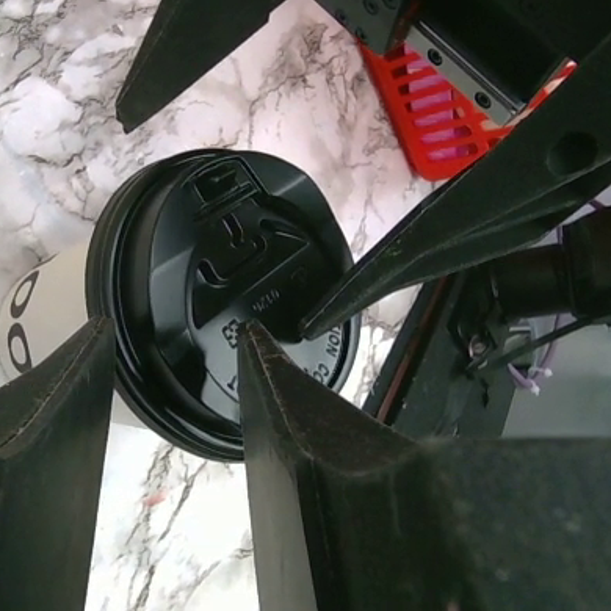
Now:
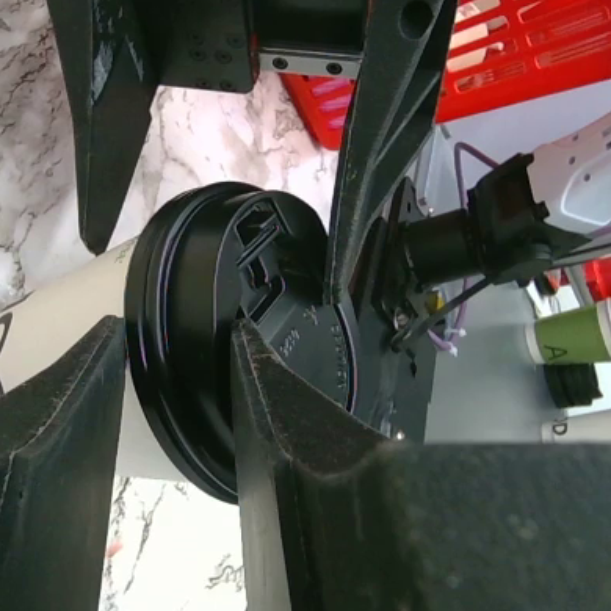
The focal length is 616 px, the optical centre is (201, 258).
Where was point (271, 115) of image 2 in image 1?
[364, 131]
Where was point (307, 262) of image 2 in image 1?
moved
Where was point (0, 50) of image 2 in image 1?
[111, 51]
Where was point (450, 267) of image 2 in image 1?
[538, 301]
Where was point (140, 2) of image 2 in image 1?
moved
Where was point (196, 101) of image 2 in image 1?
[288, 111]
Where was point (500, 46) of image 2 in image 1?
hidden
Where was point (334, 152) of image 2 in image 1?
[427, 181]
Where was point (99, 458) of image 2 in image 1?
on the gripper
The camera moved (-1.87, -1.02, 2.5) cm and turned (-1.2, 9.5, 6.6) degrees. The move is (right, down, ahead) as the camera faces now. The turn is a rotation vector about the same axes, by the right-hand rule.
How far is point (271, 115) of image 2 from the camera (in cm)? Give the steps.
In image 1: (364, 131)
Lens distortion: small
With the camera's turn undone = (364, 131) rotated by (1.2, -9.5, -6.6) degrees = (243, 109)
Disparity in x = 243 - 271 = -28 px
Pixels from centre = 243 - 201 = 42 px
Depth = (focal length * move right - pixels from centre * move ahead) / disparity = (616 * (-1.87) - 42 * 2.5) / (-28) = (-1151.92 - 105) / (-28) = -1256.92 / (-28) = 44.9 cm
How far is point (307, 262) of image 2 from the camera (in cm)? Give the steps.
In image 1: it moved, so can't triangulate
Depth ≈ 18.7 cm
